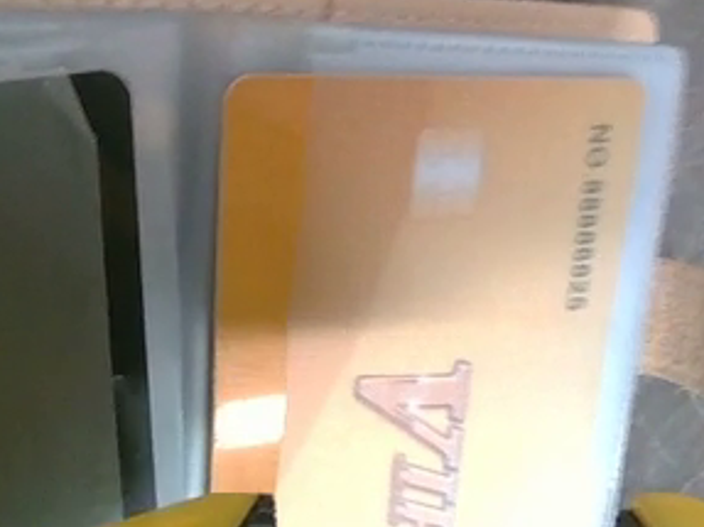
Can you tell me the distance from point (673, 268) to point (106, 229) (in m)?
0.112

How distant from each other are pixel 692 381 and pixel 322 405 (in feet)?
0.326

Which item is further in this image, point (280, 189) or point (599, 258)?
point (599, 258)

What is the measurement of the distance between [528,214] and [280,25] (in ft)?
0.125

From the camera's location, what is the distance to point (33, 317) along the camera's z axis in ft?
0.330

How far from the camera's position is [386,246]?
111 millimetres

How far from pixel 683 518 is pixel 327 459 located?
0.046 meters

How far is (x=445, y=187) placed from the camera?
111 mm

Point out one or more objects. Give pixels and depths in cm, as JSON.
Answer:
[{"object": "dark card", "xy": [106, 300], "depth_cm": 10.4}, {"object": "gold credit card", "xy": [420, 351], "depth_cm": 11.8}]

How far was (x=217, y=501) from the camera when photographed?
0.294 feet

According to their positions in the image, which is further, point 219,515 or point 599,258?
point 599,258

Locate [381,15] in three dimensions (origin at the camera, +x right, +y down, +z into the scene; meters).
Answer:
(0.004, -0.030, 0.116)

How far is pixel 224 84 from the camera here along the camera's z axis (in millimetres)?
100

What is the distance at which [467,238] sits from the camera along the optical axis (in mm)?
115

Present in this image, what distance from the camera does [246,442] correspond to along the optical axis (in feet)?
0.368

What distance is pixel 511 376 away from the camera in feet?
0.411

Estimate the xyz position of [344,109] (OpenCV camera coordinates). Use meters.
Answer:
(-0.001, -0.017, 0.103)
